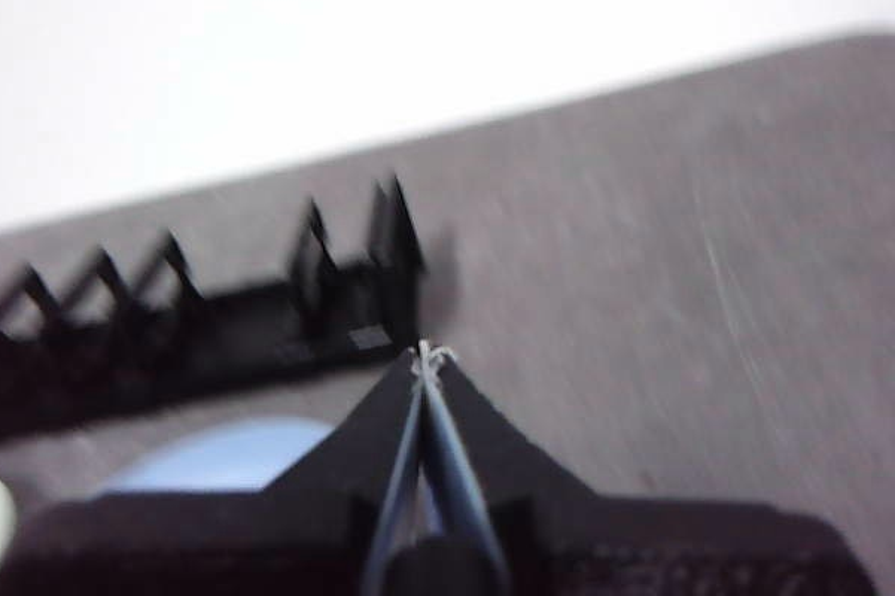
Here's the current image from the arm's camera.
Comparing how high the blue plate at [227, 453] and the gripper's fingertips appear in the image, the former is lower.
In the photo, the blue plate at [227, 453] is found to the left of the gripper.
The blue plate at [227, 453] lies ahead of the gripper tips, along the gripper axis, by 19 centimetres.
